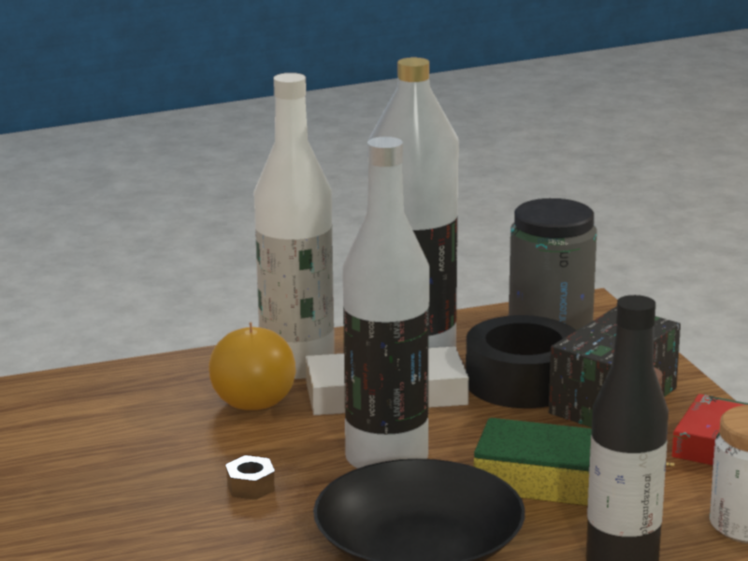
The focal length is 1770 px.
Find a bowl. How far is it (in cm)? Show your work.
Pixel: (419, 511)
Edges: (313, 509), (525, 509)
Span in pixels = 525 − 313 = 212 px
True span ≈ 17.5 cm
Distance from the camera = focal length × true span ÷ span in pixels = 1770 × 17.5 ÷ 212 = 146.1 cm
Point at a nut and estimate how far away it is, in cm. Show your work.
Pixel: (251, 478)
Edges: (227, 478), (273, 478)
Span in pixels = 273 − 227 = 46 px
True span ≈ 4.0 cm
Distance from the camera = focal length × true span ÷ span in pixels = 1770 × 4.0 ÷ 46 = 153.9 cm
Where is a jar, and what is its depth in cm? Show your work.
Pixel: (553, 261)
Edges: (550, 318), (555, 198)
Span in pixels = √((555 − 550)² + (318 − 198)²) = 120 px
True span ≈ 12.7 cm
Distance from the camera = focal length × true span ÷ span in pixels = 1770 × 12.7 ÷ 120 = 187.3 cm
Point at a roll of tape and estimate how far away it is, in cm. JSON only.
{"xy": [508, 369], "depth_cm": 169.7}
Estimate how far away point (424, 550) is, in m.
1.467
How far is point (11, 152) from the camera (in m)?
4.504
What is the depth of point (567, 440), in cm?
156.4
